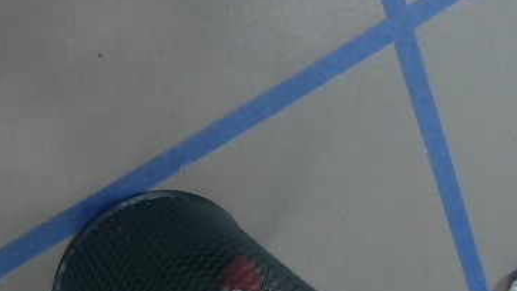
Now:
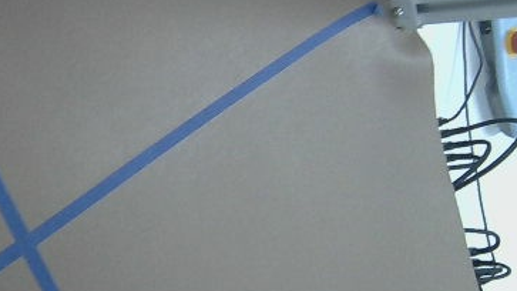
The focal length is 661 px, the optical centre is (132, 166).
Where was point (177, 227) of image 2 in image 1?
out of view
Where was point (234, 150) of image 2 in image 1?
out of view
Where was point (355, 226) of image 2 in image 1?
out of view
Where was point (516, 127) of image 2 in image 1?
out of view
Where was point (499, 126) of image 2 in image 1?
out of view
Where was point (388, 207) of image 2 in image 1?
out of view
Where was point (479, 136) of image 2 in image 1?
out of view
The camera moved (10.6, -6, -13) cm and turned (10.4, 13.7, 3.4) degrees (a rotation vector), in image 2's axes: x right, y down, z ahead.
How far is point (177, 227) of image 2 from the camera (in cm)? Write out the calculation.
Same point in image 1: out of view, so can't triangulate
Depth by eye ≈ 47.5 cm
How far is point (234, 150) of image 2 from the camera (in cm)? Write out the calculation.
Same point in image 1: out of view, so can't triangulate
Depth by eye ≈ 49.5 cm
